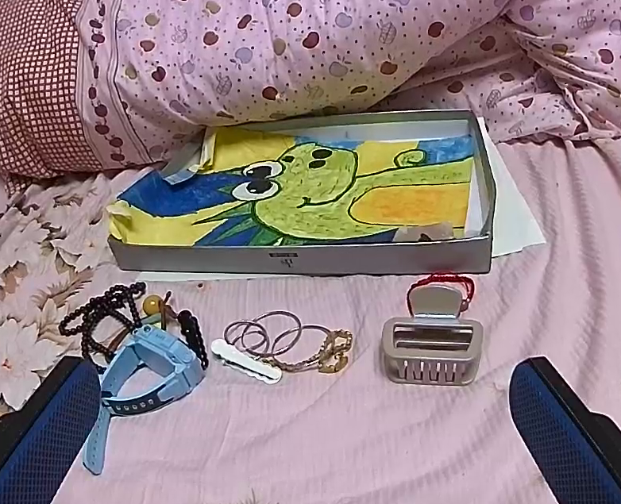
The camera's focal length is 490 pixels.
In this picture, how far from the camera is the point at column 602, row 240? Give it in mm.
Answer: Depth: 342 millimeters.
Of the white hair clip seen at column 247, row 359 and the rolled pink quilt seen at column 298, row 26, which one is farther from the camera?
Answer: Probably the rolled pink quilt.
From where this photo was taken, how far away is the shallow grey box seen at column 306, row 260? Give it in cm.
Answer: Roughly 39.3 centimeters from the viewpoint.
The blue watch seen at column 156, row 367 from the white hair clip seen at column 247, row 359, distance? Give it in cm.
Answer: Around 6.7 centimeters.
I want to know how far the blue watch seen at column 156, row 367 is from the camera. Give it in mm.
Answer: 330 millimeters or so.
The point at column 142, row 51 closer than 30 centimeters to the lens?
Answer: No
